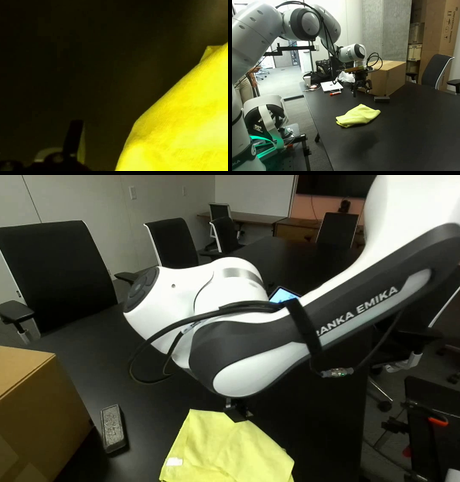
Q1. Find the distance between the point at [48, 56] and the camera. Give it in mm. No need to be exact. Digits only.
A1. 381

Q2. 410mm — is the towel at pixel [216, 112] closer than that to the camera?
A2. Yes.

Q3. Depth to the point at [213, 19], please. Give it in mm. No need to be exact. Digits only.
A3. 337

Q4. In this picture, how far from the camera is the point at [177, 27], in mm? No need to be exact. Digits only.
A4. 346

